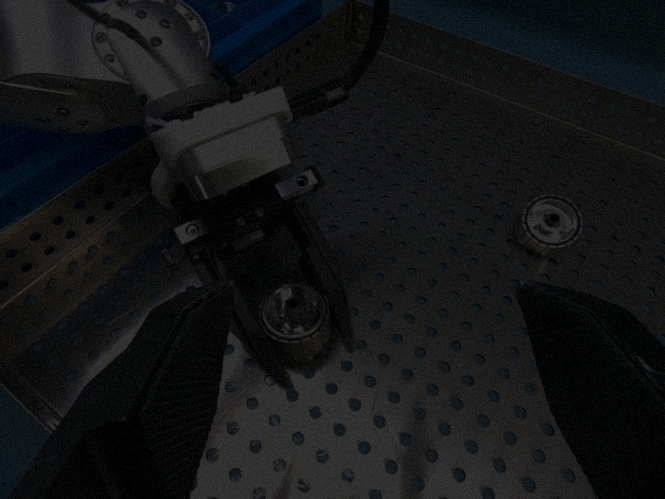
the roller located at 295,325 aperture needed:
3.4 cm.
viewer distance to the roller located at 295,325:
20.8 cm.
